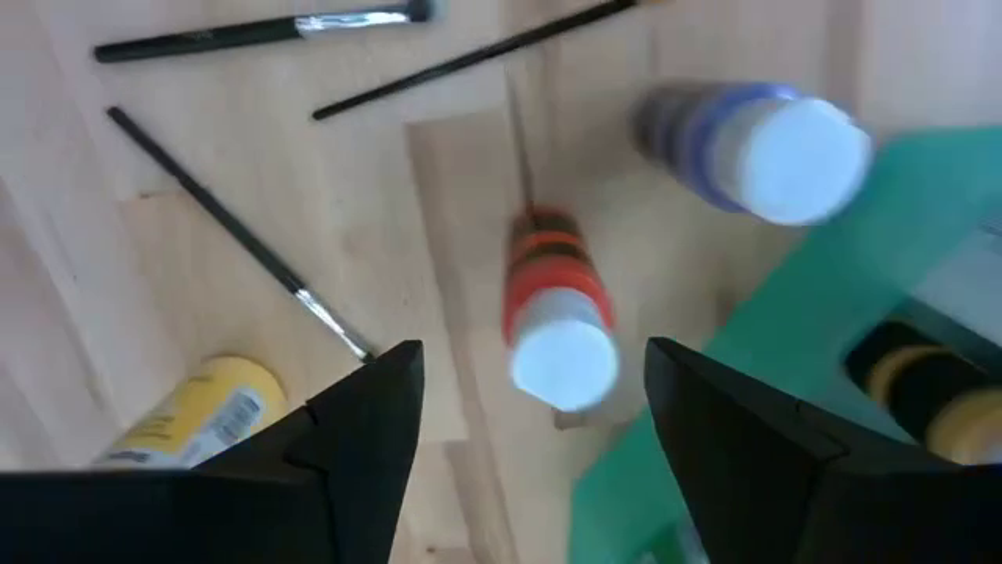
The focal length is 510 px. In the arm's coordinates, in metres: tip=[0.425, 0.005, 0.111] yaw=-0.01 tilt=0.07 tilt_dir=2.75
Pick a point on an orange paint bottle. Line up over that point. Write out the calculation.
Orange paint bottle: pixel (551, 314)
Going straight down, the gripper lands at: (548, 332)
Gap right in the image ≈ 0.001 m
Gap up in the image ≈ 0.003 m
Image right, in the arm's axes = (cos(yaw), sin(yaw)) = (cos(-0.01), sin(-0.01)) = (1.000, -0.010)
Image up, in the arm's axes = (-sin(yaw), cos(yaw)) = (0.010, 1.000)
Move = gap right · image right + gap up · image up = 0.001 · (1.000, -0.010) + 0.003 · (0.010, 1.000) = (0.001, 0.003) m
Goal = tip + move = (0.425, 0.005) + (0.001, 0.003) = (0.426, 0.008) m
Length of the move = √(0.001² + 0.003²) = 0.003 m
Lined up before moving (within 0.02 m)? 0.003 < 0.02, so yes
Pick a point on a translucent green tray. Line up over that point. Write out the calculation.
Translucent green tray: pixel (877, 235)
Going straight down, the gripper lands at: (548, 332)
Gap right in the image ≈ 0.116 m
Gap up in the image ≈ 0.009 m
Image right, in the arm's axes = (cos(yaw), sin(yaw)) = (cos(-0.01), sin(-0.01)) = (1.000, -0.010)
Image up, in the arm's axes = (-sin(yaw), cos(yaw)) = (0.010, 1.000)
Move = gap right · image right + gap up · image up = 0.116 · (1.000, -0.010) + 0.009 · (0.010, 1.000) = (0.116, 0.008) m
Goal = tip + move = (0.425, 0.005) + (0.116, 0.008) = (0.541, 0.013) m
Length of the move = √(0.116² + 0.008²) = 0.116 m
Lined up before moving (within 0.02 m)? 0.116 ≥ 0.02, so no
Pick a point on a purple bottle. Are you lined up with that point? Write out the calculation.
Purple bottle: pixel (752, 144)
Going straight down, the gripper lands at: (548, 332)
Gap right in the image ≈ 0.043 m
Gap up in the image ≈ 0.044 m
Image right, in the arm's axes = (cos(yaw), sin(yaw)) = (cos(-0.01), sin(-0.01)) = (1.000, -0.010)
Image up, in the arm's axes = (-sin(yaw), cos(yaw)) = (0.010, 1.000)
Move = gap right · image right + gap up · image up = 0.043 · (1.000, -0.010) + 0.044 · (0.010, 1.000) = (0.043, 0.044) m
Goal = tip + move = (0.425, 0.005) + (0.043, 0.044) = (0.468, 0.049) m
Length of the move = √(0.043² + 0.044²) = 0.062 m
Lined up (within 0.02 m)? 0.062 ≥ 0.02, so no
